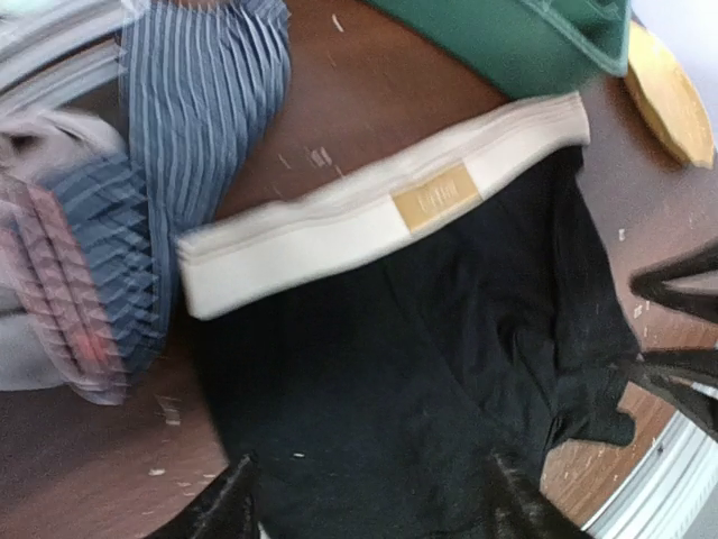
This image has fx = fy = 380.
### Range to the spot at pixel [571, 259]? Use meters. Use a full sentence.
The distance between the lens and the spot at pixel [571, 259] is 0.236 m.

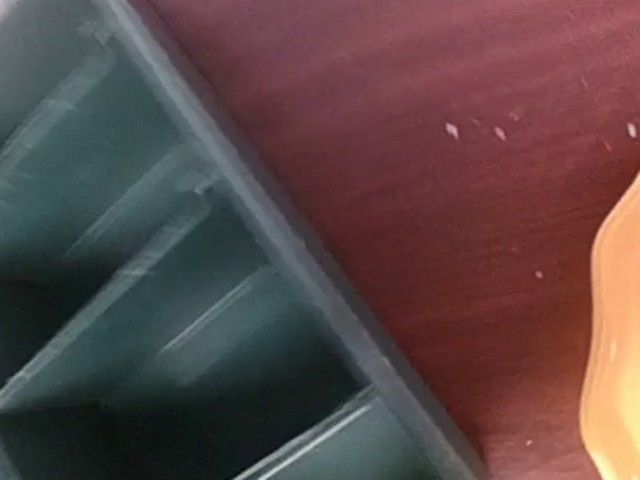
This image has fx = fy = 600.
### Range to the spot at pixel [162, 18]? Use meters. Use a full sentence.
The distance between the lens and the spot at pixel [162, 18] is 0.245 m.

